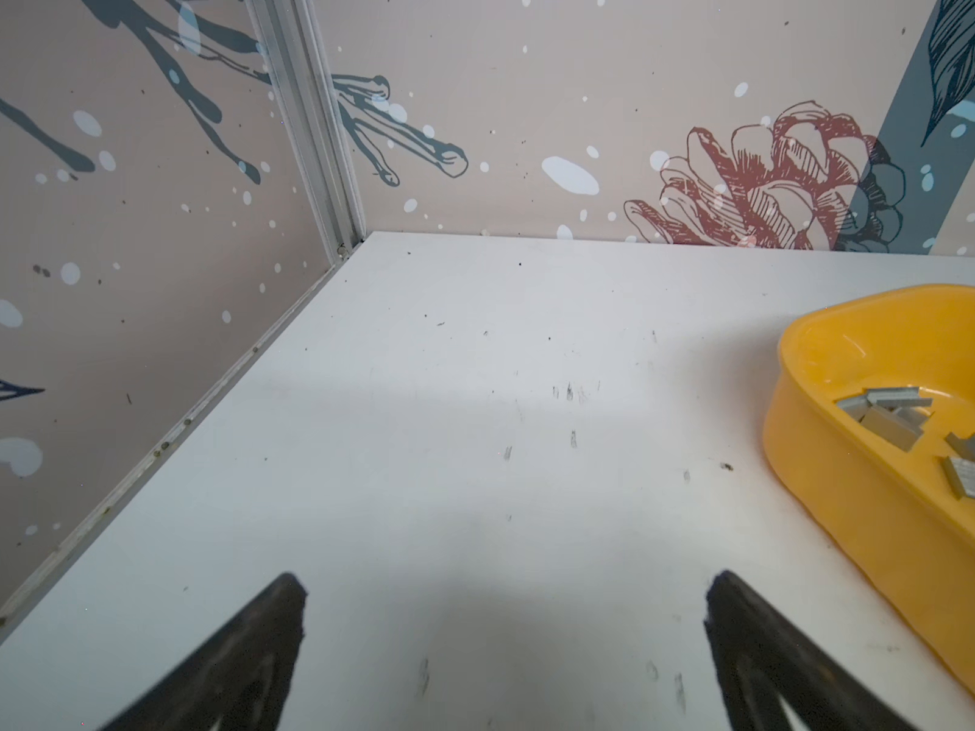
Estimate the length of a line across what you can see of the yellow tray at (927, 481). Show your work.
Real size: about 17.2 cm
Edges: (927, 286), (927, 642)
Apparent size = 642 - 286 = 356 px
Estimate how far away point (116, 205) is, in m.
0.277
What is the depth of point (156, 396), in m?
0.313
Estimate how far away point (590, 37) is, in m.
0.373
